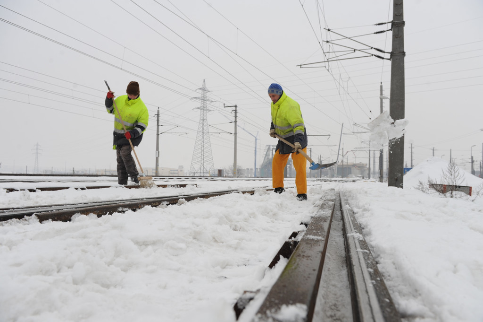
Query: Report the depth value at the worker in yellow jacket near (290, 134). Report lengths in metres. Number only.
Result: 4.65
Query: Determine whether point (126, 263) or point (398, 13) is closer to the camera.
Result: point (126, 263)
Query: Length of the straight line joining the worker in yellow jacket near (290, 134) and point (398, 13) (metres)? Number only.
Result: 4.48
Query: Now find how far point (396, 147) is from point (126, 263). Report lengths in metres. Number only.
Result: 6.27
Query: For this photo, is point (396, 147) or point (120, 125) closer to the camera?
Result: point (120, 125)
